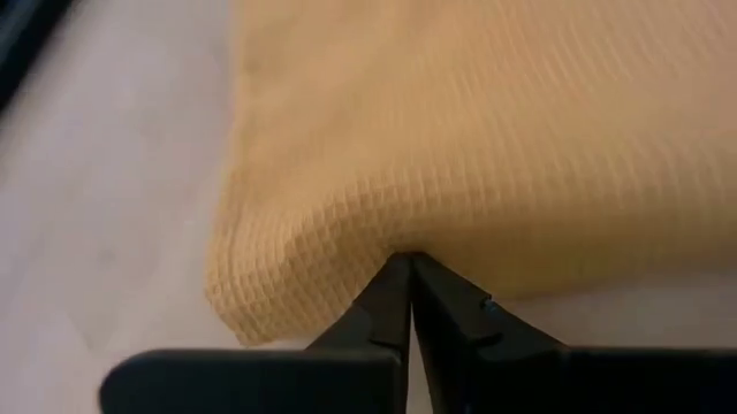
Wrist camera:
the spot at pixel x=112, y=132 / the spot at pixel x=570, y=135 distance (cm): 23
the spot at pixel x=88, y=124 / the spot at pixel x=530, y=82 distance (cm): 24
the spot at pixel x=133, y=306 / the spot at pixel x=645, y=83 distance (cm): 21
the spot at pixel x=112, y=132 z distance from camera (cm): 21
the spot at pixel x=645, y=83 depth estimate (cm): 10
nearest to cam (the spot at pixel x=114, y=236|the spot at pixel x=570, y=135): spot at pixel x=570, y=135
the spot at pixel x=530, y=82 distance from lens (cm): 12
